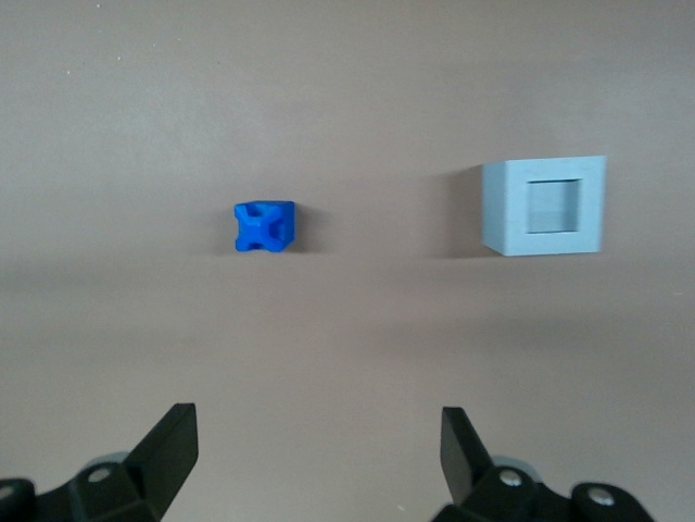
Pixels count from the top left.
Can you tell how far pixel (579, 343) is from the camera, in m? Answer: Somewhere near 0.498 m.
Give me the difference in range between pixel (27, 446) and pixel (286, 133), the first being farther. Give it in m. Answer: 0.071 m behind.
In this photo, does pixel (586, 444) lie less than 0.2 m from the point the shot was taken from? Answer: nope
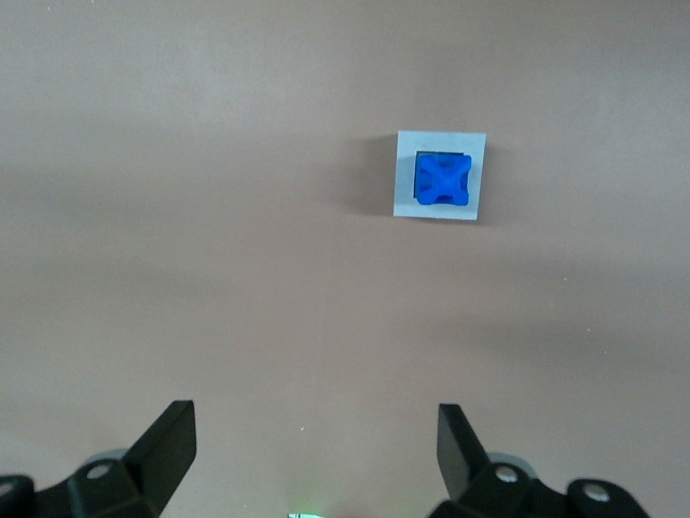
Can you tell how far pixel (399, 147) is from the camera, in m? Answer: Somewhere near 0.437 m.
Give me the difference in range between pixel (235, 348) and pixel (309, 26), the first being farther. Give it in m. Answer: 0.114 m behind.
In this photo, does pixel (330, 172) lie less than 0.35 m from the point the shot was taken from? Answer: nope
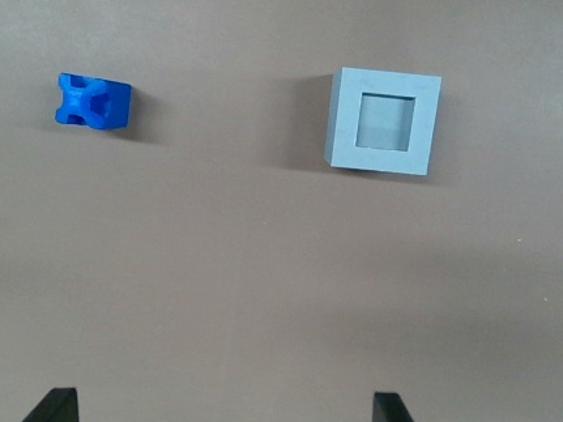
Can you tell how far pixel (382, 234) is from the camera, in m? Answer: Somewhere near 0.567 m.
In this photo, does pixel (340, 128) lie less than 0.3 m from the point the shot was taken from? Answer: nope
